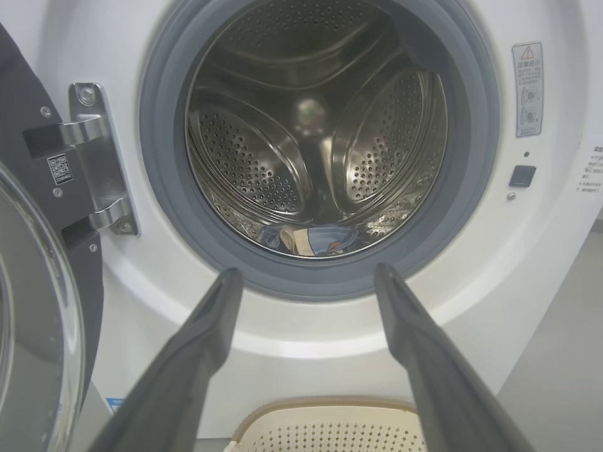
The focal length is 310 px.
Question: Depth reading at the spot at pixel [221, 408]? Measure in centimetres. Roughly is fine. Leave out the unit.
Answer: 43

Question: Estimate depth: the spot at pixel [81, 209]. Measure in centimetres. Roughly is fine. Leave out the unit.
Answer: 25

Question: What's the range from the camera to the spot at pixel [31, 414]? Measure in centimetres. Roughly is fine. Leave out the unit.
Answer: 18

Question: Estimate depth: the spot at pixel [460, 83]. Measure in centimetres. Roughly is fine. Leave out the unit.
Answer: 27

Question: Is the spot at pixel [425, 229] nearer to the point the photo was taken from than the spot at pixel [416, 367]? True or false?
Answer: false

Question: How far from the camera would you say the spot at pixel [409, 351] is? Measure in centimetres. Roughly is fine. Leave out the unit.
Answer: 7

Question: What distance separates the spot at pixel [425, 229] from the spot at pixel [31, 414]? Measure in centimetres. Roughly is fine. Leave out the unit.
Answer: 36

